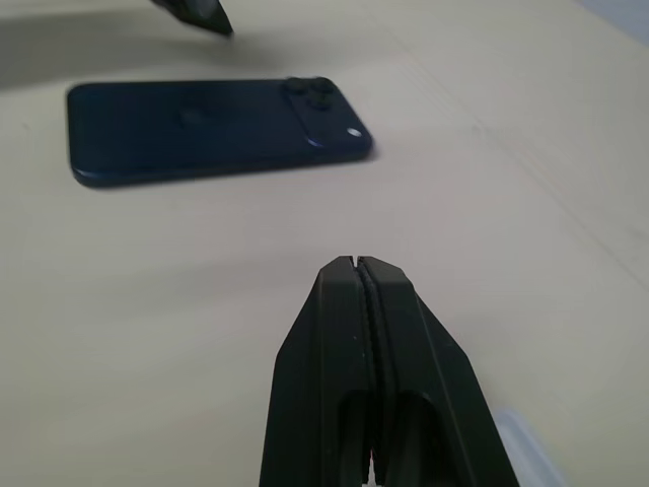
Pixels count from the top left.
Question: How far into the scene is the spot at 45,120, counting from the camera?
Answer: 0.22 m.

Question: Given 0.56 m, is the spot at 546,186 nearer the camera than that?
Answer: Yes.

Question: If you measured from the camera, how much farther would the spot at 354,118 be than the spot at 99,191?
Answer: 0.06 m.

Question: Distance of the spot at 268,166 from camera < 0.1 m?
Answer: No.

